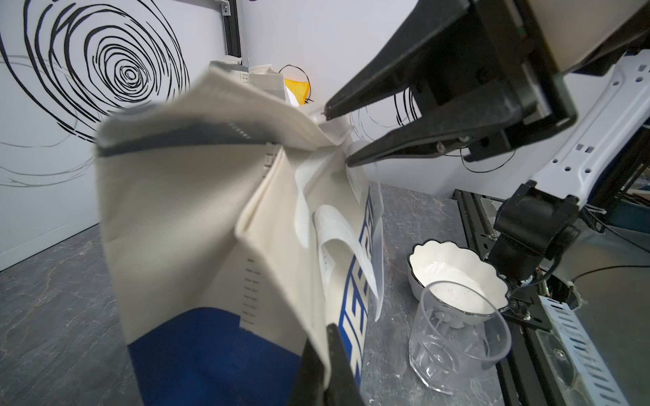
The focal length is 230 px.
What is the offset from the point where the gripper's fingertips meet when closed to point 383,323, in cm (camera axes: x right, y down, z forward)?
(8.5, 10.6, 22.4)

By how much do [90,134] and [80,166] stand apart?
0.06m

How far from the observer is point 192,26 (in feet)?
1.94

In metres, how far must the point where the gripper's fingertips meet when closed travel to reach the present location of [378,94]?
0.13

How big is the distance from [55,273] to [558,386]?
709 mm

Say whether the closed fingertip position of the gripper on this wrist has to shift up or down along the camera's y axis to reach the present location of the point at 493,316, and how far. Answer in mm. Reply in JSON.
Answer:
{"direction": "down", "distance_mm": 65}

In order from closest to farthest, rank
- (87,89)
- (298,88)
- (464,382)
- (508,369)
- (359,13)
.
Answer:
(464,382) < (508,369) < (87,89) < (359,13) < (298,88)

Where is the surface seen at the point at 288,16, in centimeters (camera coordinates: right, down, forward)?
(-9.4, -49.0, 62.7)

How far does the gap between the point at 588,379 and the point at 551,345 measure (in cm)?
4.0

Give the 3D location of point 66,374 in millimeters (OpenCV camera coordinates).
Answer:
(-281, 173, 247)

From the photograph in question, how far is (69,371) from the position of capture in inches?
9.81

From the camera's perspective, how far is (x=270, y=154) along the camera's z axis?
0.08 meters

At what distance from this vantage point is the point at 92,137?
454 mm

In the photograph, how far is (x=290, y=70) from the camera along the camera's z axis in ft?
2.26

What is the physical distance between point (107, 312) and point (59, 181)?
0.29 m

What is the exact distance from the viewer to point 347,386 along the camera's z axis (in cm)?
6.2

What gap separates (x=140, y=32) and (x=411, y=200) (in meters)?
0.73

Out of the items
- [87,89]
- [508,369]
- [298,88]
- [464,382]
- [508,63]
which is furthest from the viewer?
[298,88]

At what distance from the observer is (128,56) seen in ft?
1.59

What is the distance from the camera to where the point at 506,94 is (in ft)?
0.35

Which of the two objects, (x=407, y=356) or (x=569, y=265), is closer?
(x=407, y=356)

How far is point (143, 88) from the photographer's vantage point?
0.52 metres

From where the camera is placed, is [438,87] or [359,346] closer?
[359,346]

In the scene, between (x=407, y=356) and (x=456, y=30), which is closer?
(x=456, y=30)

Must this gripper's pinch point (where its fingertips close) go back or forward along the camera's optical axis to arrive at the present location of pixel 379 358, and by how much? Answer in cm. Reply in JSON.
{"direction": "forward", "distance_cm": 18.8}

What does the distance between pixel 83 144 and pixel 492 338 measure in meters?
0.72

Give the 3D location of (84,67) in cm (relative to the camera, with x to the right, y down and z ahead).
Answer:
(-44.6, -24.1, 42.2)
